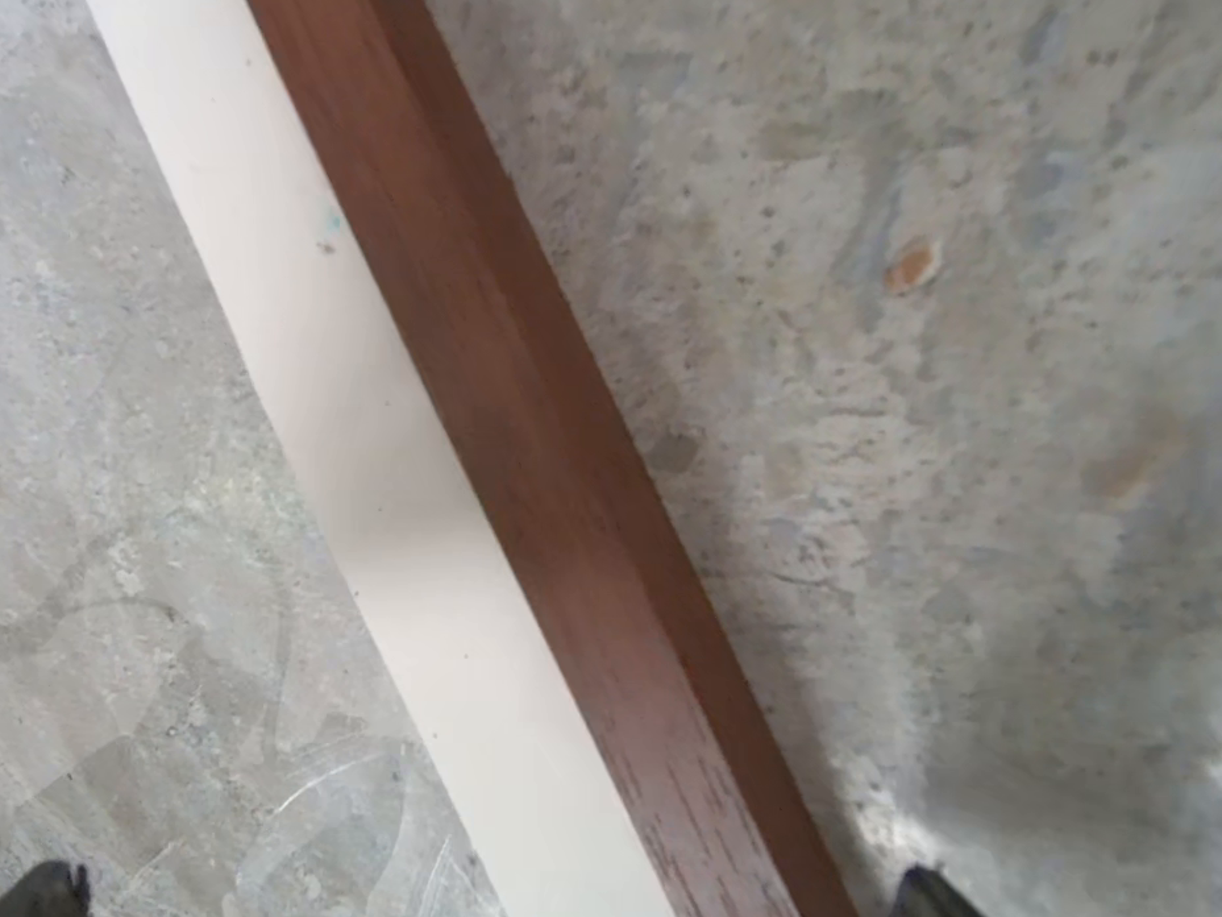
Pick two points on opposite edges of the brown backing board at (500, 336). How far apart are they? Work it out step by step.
Actual span ≈ 2.1 cm
Opposite edges: (422, 374), (568, 304)
Apparent span = √((568 − 422)² + (374 − 304)²) = 162 px
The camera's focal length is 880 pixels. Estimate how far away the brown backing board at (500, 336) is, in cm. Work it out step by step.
Depth = focal length × actual span / apparent span = 880 × 2.1 / 162 = 11.4 cm
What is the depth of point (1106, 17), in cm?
8.5
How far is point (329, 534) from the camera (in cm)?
13.4
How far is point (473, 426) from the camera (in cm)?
11.4
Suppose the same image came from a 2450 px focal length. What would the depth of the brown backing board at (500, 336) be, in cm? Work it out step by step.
Depth = focal length × actual span / apparent span = 2450 × 2.1 / 162 = 31.8 cm
